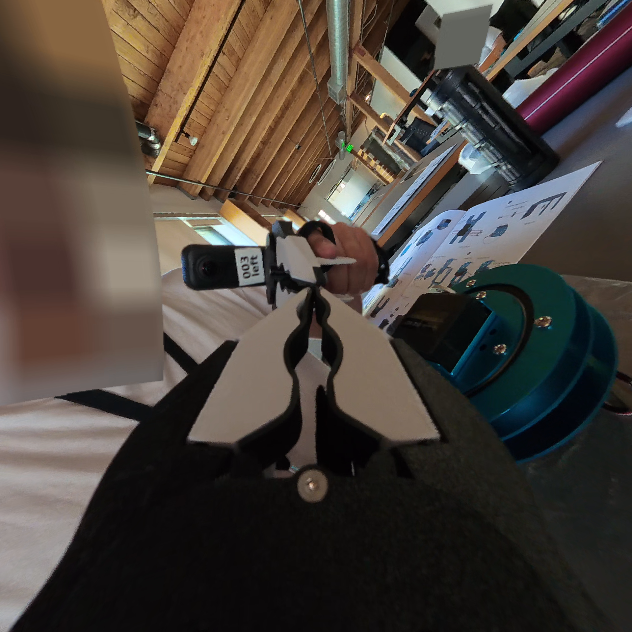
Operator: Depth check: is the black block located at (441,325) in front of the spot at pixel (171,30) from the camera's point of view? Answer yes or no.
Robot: Yes.
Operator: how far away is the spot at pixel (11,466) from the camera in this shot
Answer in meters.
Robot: 0.220 meters.
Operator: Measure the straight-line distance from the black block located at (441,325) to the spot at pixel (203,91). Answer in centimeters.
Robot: 471.9 centimeters.
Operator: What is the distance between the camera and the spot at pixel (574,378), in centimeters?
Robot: 10.4 centimeters.
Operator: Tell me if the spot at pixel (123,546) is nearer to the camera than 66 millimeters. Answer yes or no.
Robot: Yes.
